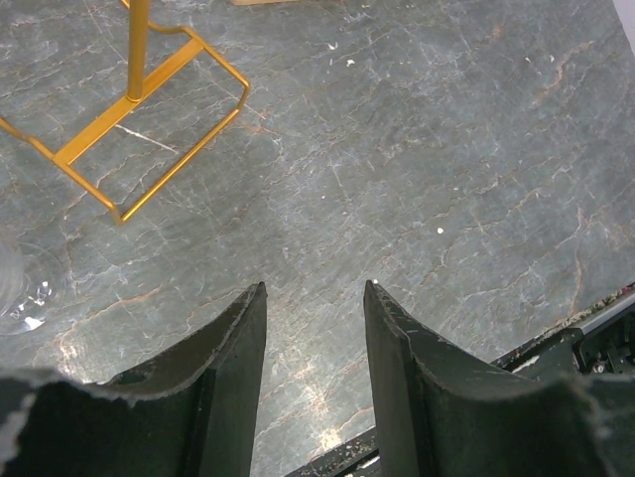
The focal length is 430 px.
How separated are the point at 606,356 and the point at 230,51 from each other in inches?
21.18

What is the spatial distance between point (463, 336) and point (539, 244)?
0.160m

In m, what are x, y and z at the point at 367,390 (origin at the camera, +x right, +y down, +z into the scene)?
(0.047, 0.141, 0.398)

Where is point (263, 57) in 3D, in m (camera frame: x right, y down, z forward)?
(-0.053, -0.178, 0.421)

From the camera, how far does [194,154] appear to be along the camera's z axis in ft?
1.245

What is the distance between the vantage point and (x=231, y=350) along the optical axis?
8.8 cm

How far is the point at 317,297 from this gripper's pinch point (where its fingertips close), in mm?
250

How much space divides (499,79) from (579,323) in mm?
316

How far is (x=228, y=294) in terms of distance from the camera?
0.368 m

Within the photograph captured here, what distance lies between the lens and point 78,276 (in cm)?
33.0

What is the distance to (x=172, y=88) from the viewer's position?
38.3cm

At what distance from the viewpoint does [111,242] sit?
342mm

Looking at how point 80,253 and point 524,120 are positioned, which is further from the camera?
point 524,120

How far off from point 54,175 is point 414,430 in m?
0.356

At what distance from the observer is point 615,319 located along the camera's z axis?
1.709 feet

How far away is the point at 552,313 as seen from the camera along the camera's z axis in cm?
49.7

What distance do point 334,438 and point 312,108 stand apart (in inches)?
12.27

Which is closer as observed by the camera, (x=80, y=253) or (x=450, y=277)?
(x=80, y=253)

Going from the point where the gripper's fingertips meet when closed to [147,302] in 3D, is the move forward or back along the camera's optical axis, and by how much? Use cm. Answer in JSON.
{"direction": "forward", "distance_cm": 19.5}

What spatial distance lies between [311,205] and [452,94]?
0.232m

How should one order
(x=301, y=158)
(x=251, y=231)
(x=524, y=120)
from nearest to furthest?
(x=251, y=231)
(x=301, y=158)
(x=524, y=120)

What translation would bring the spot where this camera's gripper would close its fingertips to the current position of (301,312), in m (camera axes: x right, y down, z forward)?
(-0.014, 0.048, 0.239)

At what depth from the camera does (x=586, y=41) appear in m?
0.616

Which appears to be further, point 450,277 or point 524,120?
point 524,120

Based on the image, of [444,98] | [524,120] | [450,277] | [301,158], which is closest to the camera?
[301,158]

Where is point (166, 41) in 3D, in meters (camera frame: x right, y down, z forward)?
(-0.137, -0.178, 0.389)

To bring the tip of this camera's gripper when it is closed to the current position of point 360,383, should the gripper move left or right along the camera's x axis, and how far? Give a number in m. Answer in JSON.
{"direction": "right", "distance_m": 0.041}
